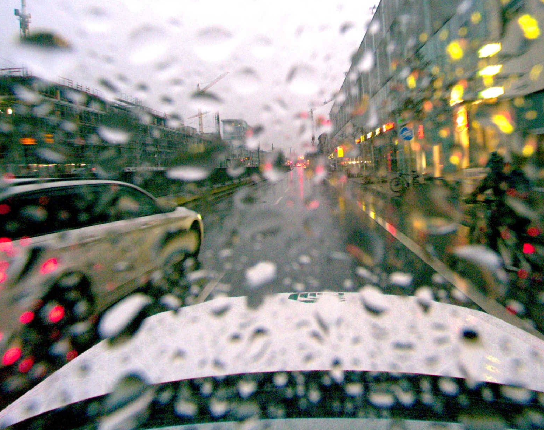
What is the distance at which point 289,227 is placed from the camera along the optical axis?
868 cm

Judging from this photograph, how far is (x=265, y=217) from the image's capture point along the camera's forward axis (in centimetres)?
1055

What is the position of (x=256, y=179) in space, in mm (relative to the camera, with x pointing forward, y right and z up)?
(32095, -1288, 3366)

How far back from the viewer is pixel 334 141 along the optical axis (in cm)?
4108

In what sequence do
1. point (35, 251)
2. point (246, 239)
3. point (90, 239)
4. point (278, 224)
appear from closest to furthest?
1. point (35, 251)
2. point (90, 239)
3. point (246, 239)
4. point (278, 224)

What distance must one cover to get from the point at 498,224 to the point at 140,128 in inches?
985

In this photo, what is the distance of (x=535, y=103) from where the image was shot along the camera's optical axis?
7759 millimetres

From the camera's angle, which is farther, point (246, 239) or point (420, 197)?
point (420, 197)

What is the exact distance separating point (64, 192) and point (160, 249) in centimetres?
156

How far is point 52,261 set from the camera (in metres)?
2.96

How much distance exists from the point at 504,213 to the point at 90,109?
90944 millimetres

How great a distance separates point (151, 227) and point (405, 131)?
1148 cm

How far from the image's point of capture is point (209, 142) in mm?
44553

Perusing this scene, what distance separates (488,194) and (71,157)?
8362 cm

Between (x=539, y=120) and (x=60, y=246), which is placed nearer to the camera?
(x=60, y=246)

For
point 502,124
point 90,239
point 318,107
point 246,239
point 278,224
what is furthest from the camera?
point 318,107

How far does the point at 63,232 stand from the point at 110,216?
1.81 feet

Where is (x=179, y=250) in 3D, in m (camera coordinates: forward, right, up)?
(5.27, -1.31, -0.48)

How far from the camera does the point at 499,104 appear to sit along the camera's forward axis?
12.7 m

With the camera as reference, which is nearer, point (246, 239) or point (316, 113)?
point (246, 239)

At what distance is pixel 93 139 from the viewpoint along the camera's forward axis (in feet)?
266

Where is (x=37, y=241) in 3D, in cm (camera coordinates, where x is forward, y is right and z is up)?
(288, -175, -17)

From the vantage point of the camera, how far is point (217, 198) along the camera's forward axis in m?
16.8
